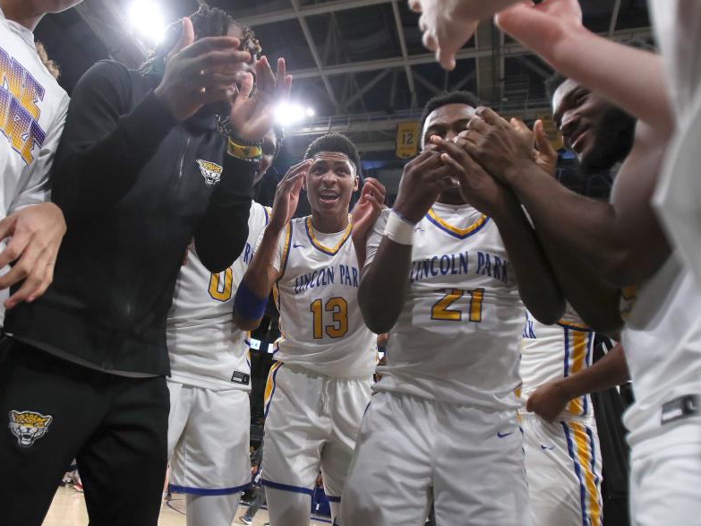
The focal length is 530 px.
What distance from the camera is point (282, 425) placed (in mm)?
3012

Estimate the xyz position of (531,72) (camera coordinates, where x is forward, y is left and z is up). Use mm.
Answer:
(10177, -3465, 3663)

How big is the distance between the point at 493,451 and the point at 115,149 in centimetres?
163

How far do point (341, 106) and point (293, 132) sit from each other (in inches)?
45.2

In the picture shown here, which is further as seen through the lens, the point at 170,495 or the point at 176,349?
the point at 170,495

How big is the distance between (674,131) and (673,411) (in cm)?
65

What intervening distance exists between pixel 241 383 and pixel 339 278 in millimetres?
889

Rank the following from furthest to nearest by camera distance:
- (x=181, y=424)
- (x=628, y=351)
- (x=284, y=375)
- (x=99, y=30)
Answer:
(x=99, y=30) > (x=284, y=375) > (x=181, y=424) > (x=628, y=351)

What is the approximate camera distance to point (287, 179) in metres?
2.81

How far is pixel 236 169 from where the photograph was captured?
1769 millimetres

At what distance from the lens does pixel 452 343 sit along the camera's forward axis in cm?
207

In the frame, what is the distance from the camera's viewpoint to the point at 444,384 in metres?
2.05

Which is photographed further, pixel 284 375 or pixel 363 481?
pixel 284 375

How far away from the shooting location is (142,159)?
1422mm

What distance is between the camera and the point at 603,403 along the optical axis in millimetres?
3607

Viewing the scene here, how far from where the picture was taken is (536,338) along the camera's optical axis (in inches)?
130

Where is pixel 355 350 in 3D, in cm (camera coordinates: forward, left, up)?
(320, -3, -53)

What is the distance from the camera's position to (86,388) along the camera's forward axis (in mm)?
1394

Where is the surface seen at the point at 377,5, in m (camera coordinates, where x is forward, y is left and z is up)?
(8.94, -0.45, 4.38)

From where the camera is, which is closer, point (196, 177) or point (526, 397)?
point (196, 177)

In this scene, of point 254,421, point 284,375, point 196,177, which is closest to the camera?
point 196,177

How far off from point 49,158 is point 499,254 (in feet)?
5.46

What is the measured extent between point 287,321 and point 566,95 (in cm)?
207
